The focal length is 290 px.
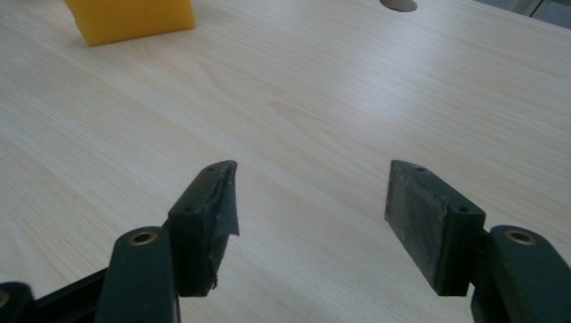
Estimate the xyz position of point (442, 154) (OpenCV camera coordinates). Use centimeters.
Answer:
(12.4, -0.6, 23.0)

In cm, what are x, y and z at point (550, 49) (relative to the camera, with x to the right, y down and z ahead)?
(30.4, -12.9, 33.4)

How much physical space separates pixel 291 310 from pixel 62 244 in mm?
138

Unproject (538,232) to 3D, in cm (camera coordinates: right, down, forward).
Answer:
(17.0, 4.8, 19.6)

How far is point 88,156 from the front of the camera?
208mm

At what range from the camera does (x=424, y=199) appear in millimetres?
81

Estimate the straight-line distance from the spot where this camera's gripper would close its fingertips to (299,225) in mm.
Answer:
83

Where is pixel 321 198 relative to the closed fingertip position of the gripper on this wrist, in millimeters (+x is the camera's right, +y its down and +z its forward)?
(16, 19, 88)

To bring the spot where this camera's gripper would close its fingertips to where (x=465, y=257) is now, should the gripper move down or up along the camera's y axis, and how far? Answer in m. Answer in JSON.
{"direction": "down", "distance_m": 0.018}

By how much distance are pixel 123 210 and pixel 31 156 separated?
0.085 meters

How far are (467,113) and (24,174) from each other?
34.9cm

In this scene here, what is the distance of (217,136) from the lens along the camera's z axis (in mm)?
226

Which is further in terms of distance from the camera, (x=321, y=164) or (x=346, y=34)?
(x=346, y=34)

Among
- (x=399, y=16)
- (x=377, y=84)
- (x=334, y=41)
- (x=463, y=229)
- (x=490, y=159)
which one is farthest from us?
(x=399, y=16)

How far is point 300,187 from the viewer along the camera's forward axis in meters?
0.204

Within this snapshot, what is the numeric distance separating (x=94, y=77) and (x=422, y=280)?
0.987ft

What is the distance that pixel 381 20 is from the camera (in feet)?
1.136

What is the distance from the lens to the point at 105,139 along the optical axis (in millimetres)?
218

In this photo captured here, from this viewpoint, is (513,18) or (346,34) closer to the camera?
(346,34)

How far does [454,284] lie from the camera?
0.075 metres

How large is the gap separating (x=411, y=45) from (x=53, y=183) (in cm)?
35.0

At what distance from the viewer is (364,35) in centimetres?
32.6

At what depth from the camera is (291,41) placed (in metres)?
0.310

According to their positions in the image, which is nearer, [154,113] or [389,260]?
[389,260]

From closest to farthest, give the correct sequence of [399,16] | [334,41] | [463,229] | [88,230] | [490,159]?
[463,229]
[88,230]
[490,159]
[334,41]
[399,16]

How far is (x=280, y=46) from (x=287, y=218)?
193mm

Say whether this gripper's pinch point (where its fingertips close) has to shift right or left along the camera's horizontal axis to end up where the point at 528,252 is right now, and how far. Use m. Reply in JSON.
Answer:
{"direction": "right", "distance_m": 0.042}
